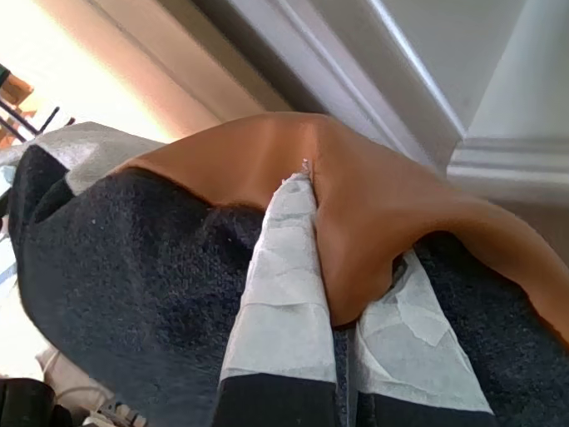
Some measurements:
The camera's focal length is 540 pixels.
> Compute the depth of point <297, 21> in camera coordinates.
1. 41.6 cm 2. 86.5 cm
2
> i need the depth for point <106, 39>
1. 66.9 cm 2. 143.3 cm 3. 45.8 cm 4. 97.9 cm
4
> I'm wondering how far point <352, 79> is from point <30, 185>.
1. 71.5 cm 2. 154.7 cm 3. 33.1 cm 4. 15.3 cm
1
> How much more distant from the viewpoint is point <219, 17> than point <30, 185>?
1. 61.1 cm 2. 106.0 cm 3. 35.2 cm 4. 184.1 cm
1
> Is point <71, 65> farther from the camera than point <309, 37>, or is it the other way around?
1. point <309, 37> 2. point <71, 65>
2
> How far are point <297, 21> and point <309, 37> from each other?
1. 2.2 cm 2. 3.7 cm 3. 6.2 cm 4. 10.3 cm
2
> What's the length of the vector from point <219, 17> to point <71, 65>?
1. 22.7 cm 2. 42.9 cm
2
